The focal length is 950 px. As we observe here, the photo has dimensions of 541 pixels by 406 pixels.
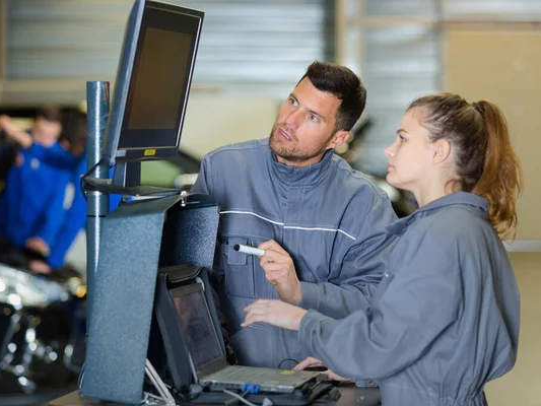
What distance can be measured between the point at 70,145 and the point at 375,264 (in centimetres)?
339

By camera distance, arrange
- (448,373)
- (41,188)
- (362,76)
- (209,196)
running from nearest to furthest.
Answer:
(448,373) < (209,196) < (41,188) < (362,76)

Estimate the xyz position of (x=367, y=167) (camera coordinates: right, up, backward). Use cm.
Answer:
(109, 39, -1069)

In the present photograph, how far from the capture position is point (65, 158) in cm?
558

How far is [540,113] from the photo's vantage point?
12044mm

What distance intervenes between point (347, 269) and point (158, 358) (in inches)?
28.1

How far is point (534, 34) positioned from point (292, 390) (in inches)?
424

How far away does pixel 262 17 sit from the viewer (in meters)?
11.7

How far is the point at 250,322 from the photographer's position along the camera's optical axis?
2.04m

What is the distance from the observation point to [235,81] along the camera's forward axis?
1162 cm

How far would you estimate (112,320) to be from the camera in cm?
195

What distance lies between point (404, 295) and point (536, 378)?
3823 mm

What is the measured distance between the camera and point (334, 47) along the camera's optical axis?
38.0 feet

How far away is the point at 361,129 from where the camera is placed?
8722 millimetres

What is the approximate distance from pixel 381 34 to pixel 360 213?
9.27 metres

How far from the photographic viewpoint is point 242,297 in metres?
2.60

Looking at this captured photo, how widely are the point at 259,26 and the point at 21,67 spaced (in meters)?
2.92

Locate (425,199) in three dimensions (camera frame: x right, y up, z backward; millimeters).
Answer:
(331, 8, -2036)

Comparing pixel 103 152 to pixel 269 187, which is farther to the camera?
pixel 269 187

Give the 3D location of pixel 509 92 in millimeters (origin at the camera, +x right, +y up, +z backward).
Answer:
(2990, 1380, -11964)

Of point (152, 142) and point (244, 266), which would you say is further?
point (244, 266)

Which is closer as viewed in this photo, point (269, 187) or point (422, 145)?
point (422, 145)

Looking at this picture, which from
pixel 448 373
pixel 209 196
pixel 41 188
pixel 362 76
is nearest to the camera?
pixel 448 373
